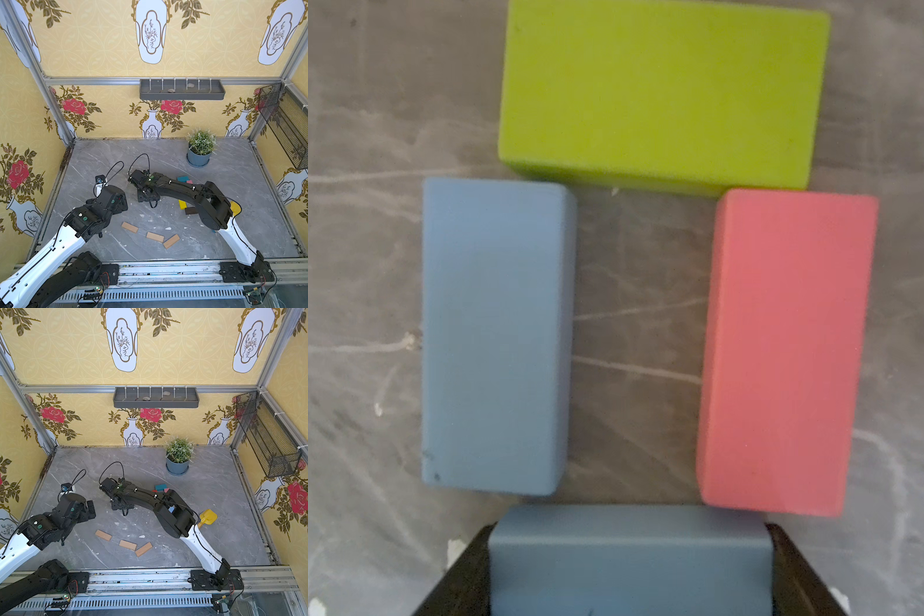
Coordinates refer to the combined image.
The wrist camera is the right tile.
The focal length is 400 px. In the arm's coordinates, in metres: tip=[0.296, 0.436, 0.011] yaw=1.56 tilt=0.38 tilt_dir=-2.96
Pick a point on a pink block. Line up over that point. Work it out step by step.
Pink block: pixel (788, 353)
Spot straight below the gripper: (626, 548)
Error right in the picture ≈ 0.031 m
Error up in the picture ≈ 0.047 m
Picture right, in the arm's axes = (cos(yaw), sin(yaw)) = (cos(1.56), sin(1.56)) = (0.011, 1.000)
Picture up, in the arm's axes = (-sin(yaw), cos(yaw)) = (-1.000, 0.011)
Move = error right × picture right + error up × picture up = 0.031 × (0.011, 1.000) + 0.047 × (-1.000, 0.011) = (-0.047, 0.032) m
New position = tip + move = (0.296, 0.436) + (-0.047, 0.032) = (0.249, 0.468) m
Length of the move = √((-0.047)² + 0.032²) = 0.057 m
Already lined up (within 0.02 m)? 0.057 ≥ 0.02, so no
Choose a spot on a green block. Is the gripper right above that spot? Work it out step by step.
Green block: pixel (660, 88)
Spot straight below the gripper: (626, 548)
Error right in the picture ≈ 0.006 m
Error up in the picture ≈ 0.092 m
Picture right, in the arm's axes = (cos(yaw), sin(yaw)) = (cos(1.56), sin(1.56)) = (0.011, 1.000)
Picture up, in the arm's axes = (-sin(yaw), cos(yaw)) = (-1.000, 0.011)
Move = error right × picture right + error up × picture up = 0.006 × (0.011, 1.000) + 0.092 × (-1.000, 0.011) = (-0.092, 0.007) m
New position = tip + move = (0.296, 0.436) + (-0.092, 0.007) = (0.204, 0.443) m
Length of the move = √((-0.092)² + 0.007²) = 0.092 m
Lined up (within 0.02 m)? 0.092 ≥ 0.02, so no
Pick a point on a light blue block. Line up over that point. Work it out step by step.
Light blue block: pixel (497, 336)
Spot straight below the gripper: (626, 548)
Error right in the picture ≈ -0.025 m
Error up in the picture ≈ 0.049 m
Picture right, in the arm's axes = (cos(yaw), sin(yaw)) = (cos(1.56), sin(1.56)) = (0.011, 1.000)
Picture up, in the arm's axes = (-sin(yaw), cos(yaw)) = (-1.000, 0.011)
Move = error right × picture right + error up × picture up = -0.025 × (0.011, 1.000) + 0.049 × (-1.000, 0.011) = (-0.049, -0.024) m
New position = tip + move = (0.296, 0.436) + (-0.049, -0.024) = (0.247, 0.412) m
Length of the move = √((-0.049)² + (-0.024)²) = 0.055 m
Already lined up (within 0.02 m)? 0.055 ≥ 0.02, so no
